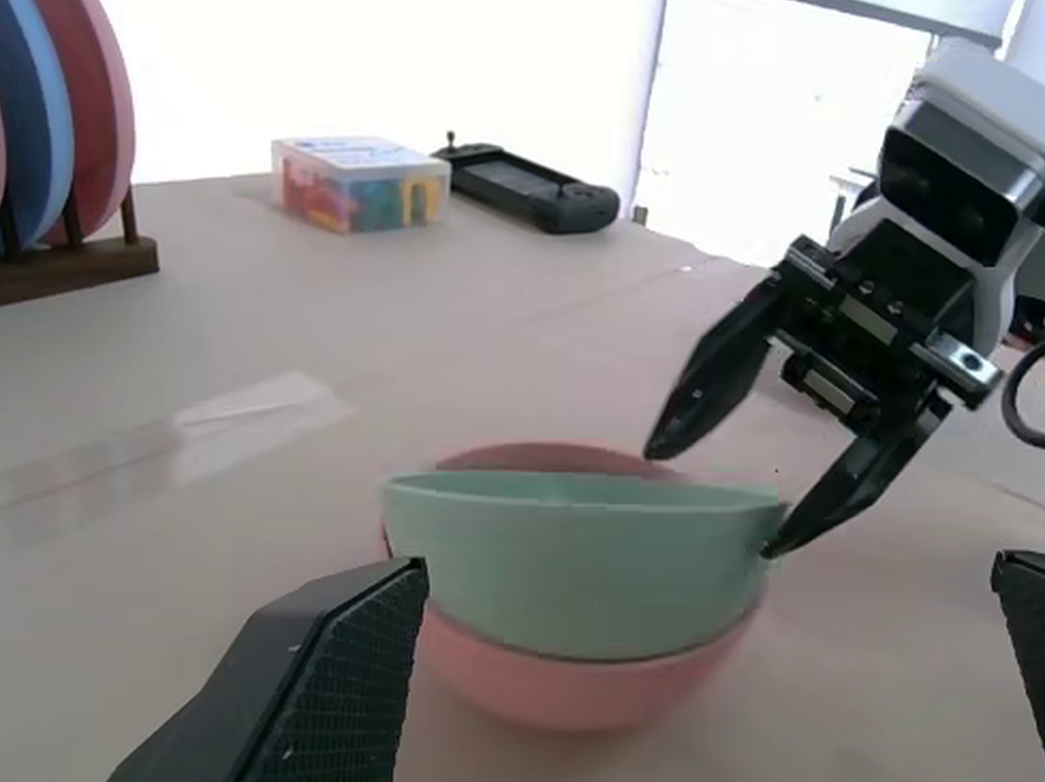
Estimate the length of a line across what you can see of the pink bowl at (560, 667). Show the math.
True size ≈ 8.8 cm
Edge pixels: (430, 669), (717, 666)
Size in the image = sqrt((717 - 430)^2 + (669 - 666)^2) = 287 px
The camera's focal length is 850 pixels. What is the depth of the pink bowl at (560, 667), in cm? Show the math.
Distance = focal length * true size / size in the image = 850 * 8.8 / 287 = 26.1 cm
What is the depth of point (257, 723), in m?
0.06
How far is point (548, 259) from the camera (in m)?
0.74
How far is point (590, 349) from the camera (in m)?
0.57
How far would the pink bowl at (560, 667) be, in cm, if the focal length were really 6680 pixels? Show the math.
Distance = focal length * true size / size in the image = 6680 * 8.8 / 287 = 204.8 cm
